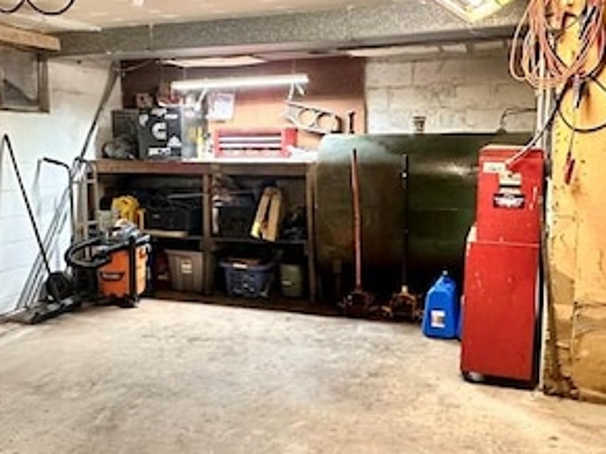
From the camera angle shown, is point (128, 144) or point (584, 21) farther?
point (128, 144)

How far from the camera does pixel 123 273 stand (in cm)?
504

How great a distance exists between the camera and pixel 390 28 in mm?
3825

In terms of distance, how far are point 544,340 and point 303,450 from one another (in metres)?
1.48

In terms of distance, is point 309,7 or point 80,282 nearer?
point 309,7

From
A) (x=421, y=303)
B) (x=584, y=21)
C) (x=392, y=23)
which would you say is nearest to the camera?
(x=584, y=21)

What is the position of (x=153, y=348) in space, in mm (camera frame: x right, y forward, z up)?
(-1014, 3987, -813)

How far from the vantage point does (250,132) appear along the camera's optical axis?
5864 millimetres

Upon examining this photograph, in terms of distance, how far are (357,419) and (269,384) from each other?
634mm

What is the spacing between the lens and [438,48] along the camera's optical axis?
15.9 feet

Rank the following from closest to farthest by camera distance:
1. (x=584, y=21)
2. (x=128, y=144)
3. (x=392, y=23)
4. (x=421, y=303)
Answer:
(x=584, y=21) < (x=392, y=23) < (x=421, y=303) < (x=128, y=144)

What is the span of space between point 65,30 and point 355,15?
2.37 meters

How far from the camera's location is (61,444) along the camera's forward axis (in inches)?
107

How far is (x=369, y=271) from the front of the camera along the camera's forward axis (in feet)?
15.7

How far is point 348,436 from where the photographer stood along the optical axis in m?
2.79

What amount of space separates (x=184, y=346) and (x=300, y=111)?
2.64 meters

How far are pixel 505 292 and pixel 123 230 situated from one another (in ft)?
10.5

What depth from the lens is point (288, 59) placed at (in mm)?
5585

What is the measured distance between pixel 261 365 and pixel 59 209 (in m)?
2.77

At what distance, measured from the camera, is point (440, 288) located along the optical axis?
420 cm

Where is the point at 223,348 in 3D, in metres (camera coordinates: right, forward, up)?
(-0.54, 3.98, -0.81)

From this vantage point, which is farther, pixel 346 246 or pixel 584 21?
pixel 346 246

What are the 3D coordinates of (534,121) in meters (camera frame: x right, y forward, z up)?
(2.00, 5.17, 0.92)
